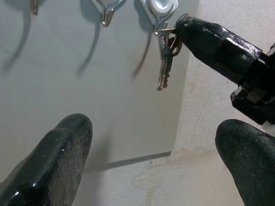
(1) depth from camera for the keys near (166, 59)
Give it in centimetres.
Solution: 19.3
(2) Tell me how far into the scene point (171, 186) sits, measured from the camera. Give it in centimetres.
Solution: 32.0
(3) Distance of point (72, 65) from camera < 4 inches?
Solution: No.
